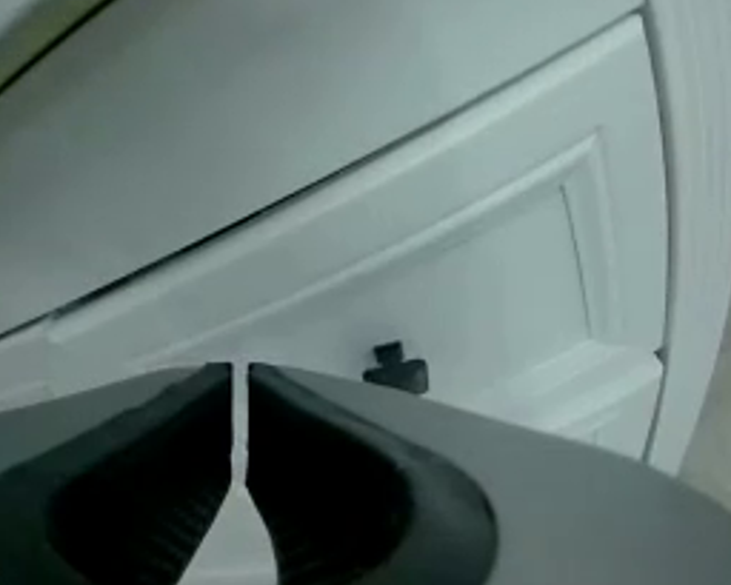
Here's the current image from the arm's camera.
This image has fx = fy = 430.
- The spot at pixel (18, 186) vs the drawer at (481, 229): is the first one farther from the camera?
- no
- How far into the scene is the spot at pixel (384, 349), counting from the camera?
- Roughly 0.220 m from the viewpoint.
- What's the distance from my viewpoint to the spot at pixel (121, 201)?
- Depth: 0.141 m.
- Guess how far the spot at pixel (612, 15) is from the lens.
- The spot at pixel (612, 15) sits about 0.130 m away.
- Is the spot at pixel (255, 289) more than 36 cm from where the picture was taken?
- no
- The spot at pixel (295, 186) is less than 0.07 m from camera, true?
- no
